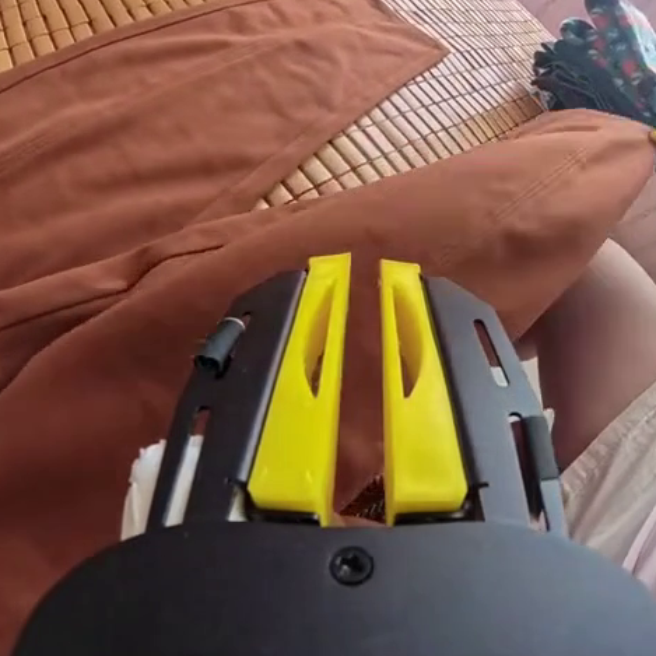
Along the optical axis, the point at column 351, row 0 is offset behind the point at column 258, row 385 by 336 mm.
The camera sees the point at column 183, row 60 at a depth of 306 mm.
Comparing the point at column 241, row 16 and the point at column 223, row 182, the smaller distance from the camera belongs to the point at column 223, row 182.
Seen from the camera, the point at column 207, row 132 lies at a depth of 292 mm.
